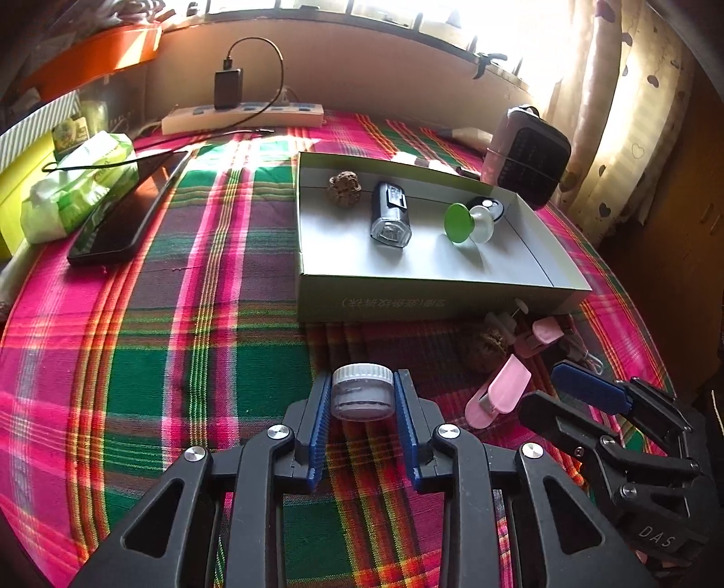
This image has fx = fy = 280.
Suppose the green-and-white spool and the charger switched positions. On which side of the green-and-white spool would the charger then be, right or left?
Right
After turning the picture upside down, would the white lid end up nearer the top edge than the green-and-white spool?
Yes
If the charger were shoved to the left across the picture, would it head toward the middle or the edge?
The edge
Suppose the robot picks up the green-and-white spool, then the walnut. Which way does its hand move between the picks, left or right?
Left
